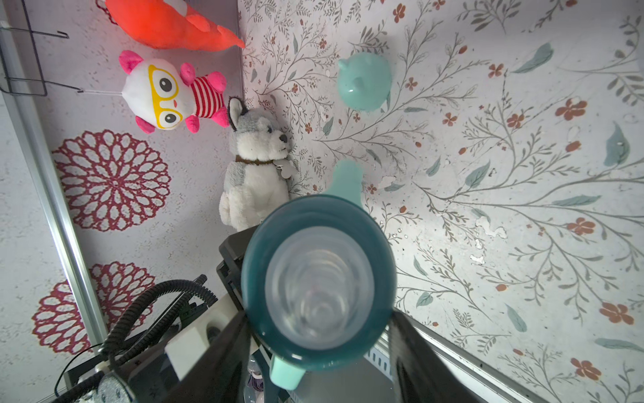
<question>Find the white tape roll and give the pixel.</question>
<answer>No white tape roll in view, so I can't say.</answer>
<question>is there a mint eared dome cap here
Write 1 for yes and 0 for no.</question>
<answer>1</answer>
